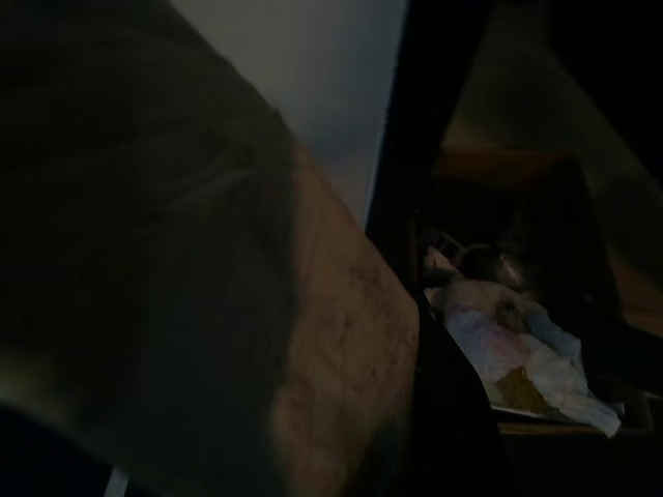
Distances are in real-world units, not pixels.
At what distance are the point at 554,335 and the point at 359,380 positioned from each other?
2.034 feet

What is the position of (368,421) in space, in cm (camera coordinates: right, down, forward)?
(0.6, 2.6, 6.3)

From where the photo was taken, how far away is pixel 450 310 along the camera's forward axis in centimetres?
60.3

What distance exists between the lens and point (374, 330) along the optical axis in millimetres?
66

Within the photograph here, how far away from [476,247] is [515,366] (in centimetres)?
27.9

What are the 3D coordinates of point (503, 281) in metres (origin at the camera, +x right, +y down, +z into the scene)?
(0.295, 0.059, 0.718)

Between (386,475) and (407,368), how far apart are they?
16 mm

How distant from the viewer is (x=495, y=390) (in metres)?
0.555

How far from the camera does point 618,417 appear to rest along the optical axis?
0.556m

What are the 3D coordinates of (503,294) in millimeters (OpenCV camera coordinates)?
(261, 73, 636)

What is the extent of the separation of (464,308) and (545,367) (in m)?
0.126

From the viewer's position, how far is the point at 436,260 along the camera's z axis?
737 millimetres

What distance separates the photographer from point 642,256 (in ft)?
2.870

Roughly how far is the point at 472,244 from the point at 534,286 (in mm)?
139

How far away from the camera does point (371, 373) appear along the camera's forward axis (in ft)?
0.213

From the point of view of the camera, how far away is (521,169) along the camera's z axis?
2.567 ft

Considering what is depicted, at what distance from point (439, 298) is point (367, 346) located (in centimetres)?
58.6

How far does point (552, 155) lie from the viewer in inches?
30.50
